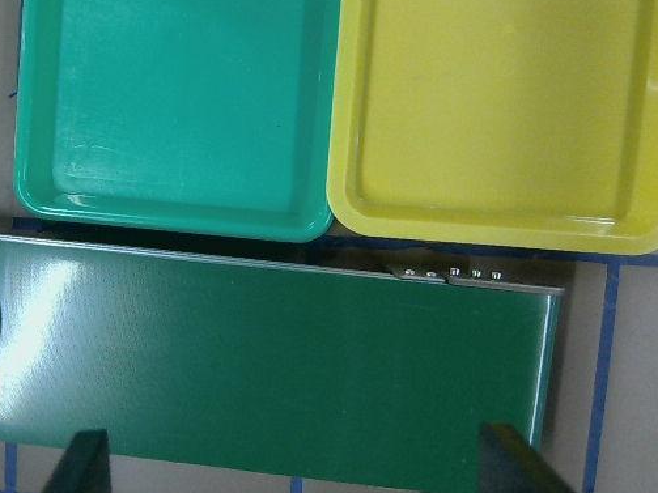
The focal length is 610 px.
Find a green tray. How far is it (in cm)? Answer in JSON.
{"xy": [179, 38], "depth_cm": 48.3}
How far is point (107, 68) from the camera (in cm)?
48.8
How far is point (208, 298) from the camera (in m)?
0.43
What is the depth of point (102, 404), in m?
0.44
